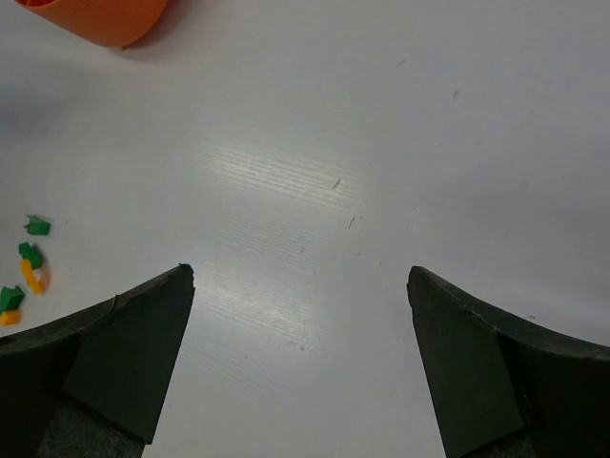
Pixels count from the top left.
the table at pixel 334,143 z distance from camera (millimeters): 334
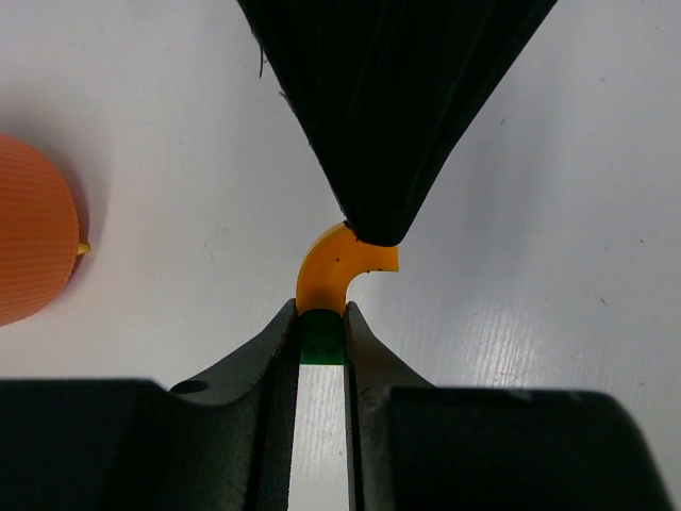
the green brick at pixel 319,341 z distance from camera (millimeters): 130
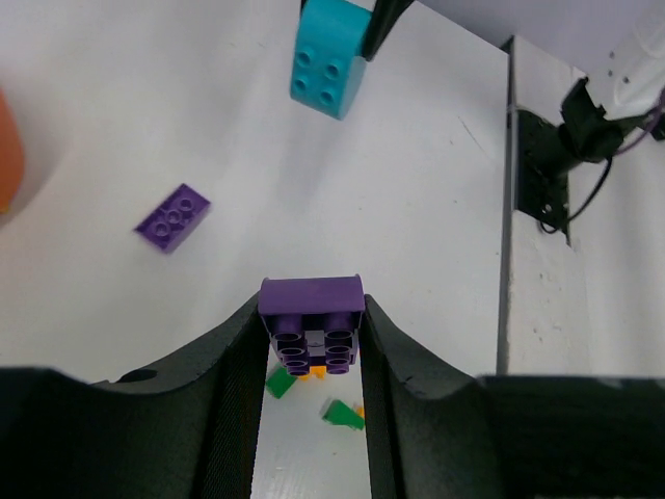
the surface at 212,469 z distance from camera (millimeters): 76
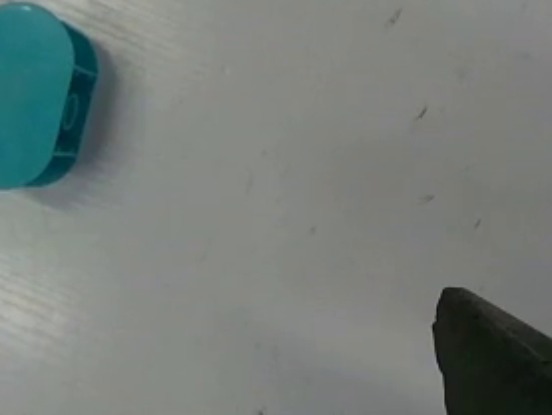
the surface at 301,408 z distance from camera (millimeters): 291
